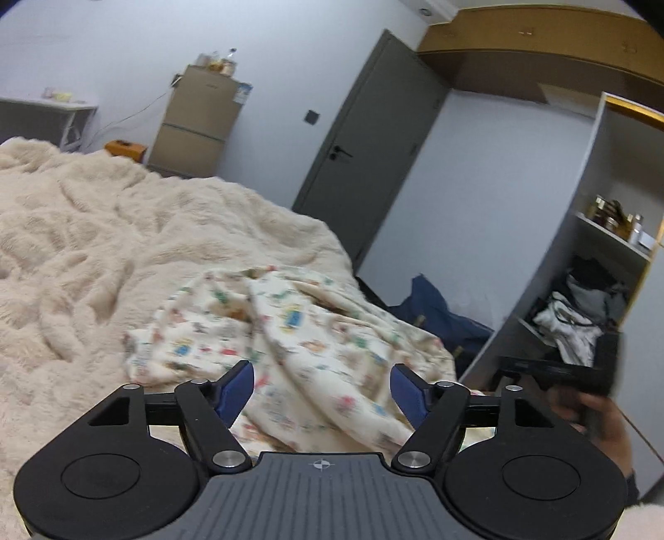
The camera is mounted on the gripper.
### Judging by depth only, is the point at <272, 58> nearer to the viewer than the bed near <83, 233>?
No.

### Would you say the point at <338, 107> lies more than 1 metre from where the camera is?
Yes.

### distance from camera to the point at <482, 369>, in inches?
48.9 inches.

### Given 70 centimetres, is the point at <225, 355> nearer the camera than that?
Yes.

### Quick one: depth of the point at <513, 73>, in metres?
1.304 metres.

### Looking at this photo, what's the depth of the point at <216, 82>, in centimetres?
124.6 centimetres.

